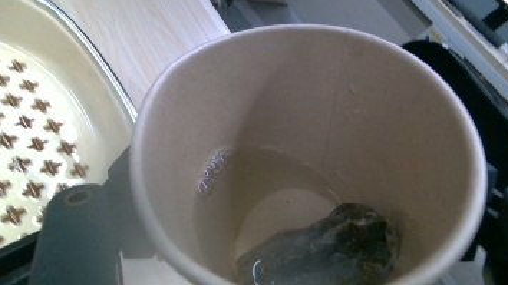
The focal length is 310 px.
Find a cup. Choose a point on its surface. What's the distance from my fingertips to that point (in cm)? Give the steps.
Where the fingertips would meet: at (281, 130), depth ~ 11.2 cm
Cup: at (300, 121), depth ~ 12.8 cm
Ahead = object depth - fingertip depth = 12.8 - 11.2 = 1.6 cm
Right of the fingertips ~ 0.9 cm
Down from the fingertips ~ -0.3 cm
Total distance = sqrt(ahead**2 + right**2 + down**2) = sqrt(1.6**2 + 0.9**2 + (-0.3)**2) = 1.9 cm
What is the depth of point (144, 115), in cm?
7.4
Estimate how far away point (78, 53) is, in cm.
14.9
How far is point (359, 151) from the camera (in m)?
0.117
